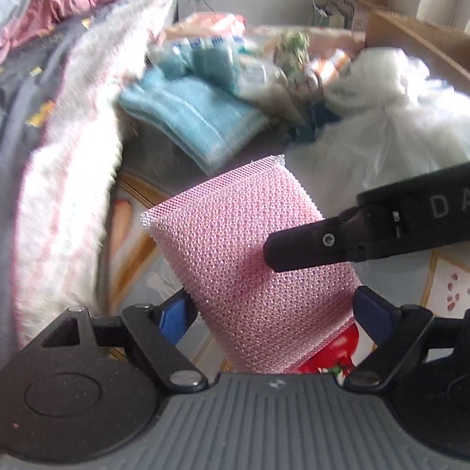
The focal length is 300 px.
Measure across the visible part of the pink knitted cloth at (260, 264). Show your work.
Actual size: about 9.2 cm
Edge pixels: (208, 181), (315, 352)
Apparent size = sqrt((315 - 208)^2 + (352 - 181)^2) = 202 px
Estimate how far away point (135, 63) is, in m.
0.355
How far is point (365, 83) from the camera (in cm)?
25.0
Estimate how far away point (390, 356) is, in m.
0.067
